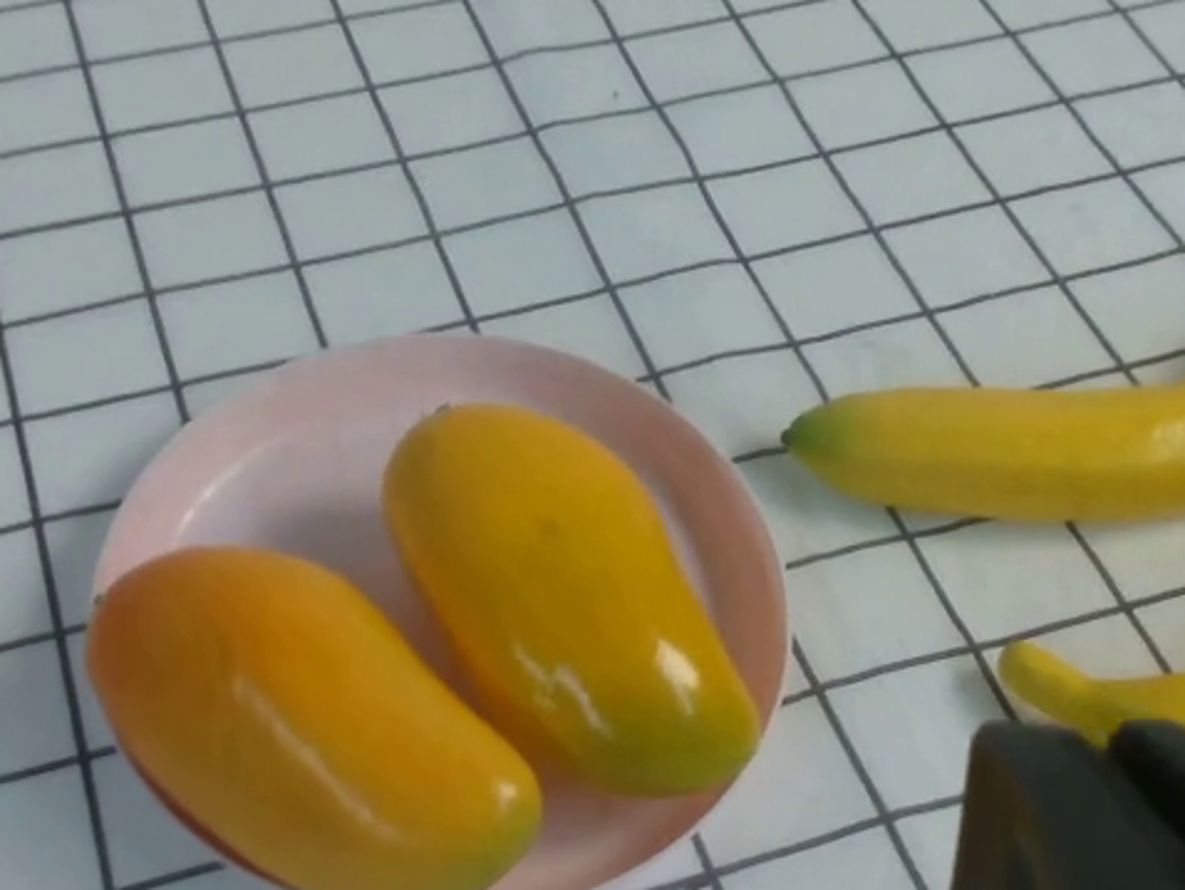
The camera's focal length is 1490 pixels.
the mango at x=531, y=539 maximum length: 4.4 inches.
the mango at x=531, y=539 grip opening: 2.4 inches.
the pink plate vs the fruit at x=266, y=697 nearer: The fruit.
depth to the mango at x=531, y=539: 14.3 inches.
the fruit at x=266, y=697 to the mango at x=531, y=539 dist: 2.9 inches.
